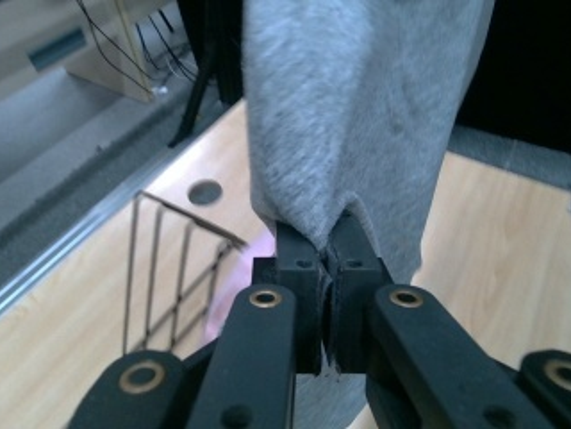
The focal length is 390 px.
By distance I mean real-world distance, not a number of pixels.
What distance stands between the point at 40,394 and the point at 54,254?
3.056 ft

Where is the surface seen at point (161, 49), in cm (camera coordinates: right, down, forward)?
(-63.6, -84.6, 195.8)

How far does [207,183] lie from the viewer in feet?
1.842

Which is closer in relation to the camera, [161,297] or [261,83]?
[261,83]

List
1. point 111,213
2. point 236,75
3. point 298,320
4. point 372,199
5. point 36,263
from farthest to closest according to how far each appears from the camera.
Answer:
1. point 236,75
2. point 111,213
3. point 36,263
4. point 372,199
5. point 298,320

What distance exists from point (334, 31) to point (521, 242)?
499mm

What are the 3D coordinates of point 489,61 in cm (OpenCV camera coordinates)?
(64.9, -48.5, 124.3)

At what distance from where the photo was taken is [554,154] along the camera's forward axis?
1328mm

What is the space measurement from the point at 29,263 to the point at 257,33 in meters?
1.347

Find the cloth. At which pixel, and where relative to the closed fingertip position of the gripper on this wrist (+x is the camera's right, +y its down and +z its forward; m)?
[350,117], offset (0.009, -0.030, -0.024)

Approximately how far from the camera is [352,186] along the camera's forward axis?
10.8 cm

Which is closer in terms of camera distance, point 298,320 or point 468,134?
point 298,320

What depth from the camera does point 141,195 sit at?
0.547 m

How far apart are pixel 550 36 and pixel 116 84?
1.619 meters

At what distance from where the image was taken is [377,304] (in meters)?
0.070

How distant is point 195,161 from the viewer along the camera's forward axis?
0.588 metres

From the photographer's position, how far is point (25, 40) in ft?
3.861

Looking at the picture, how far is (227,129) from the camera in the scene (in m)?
0.635
